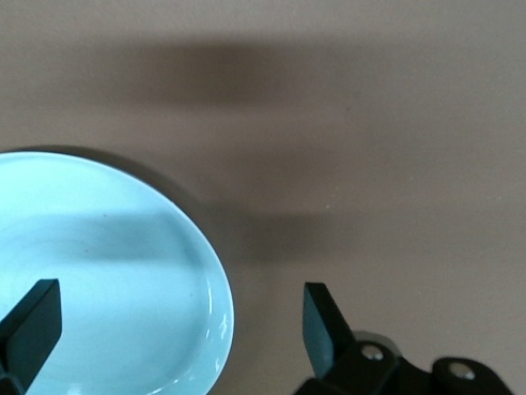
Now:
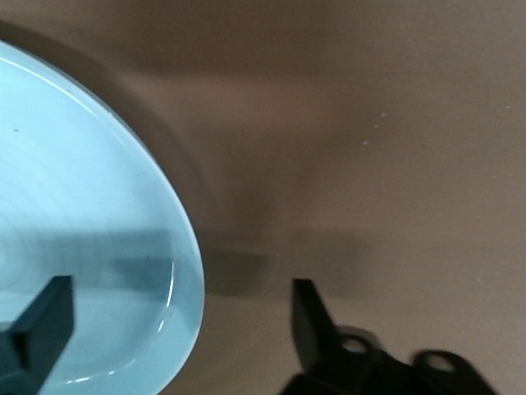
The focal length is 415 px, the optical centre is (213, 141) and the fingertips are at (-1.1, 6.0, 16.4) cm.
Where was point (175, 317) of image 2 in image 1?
[217, 325]
